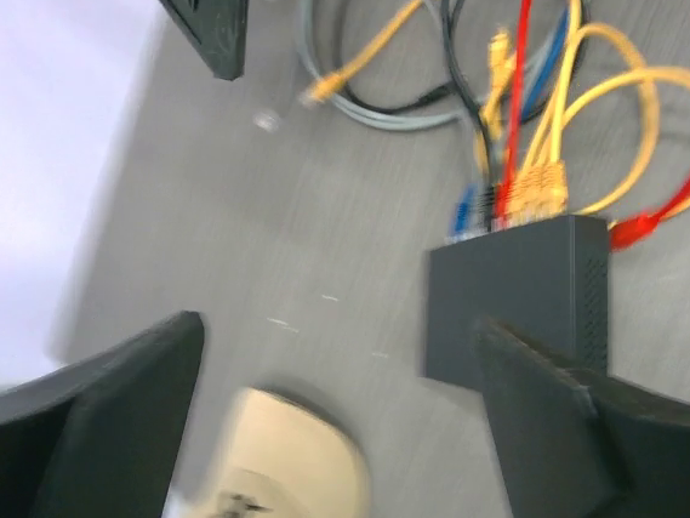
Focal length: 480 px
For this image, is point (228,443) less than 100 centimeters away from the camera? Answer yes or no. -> Yes
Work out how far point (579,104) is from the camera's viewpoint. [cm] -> About 32.3 centimeters
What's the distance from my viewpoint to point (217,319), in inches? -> About 19.7 inches
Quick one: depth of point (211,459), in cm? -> About 48.9 centimeters
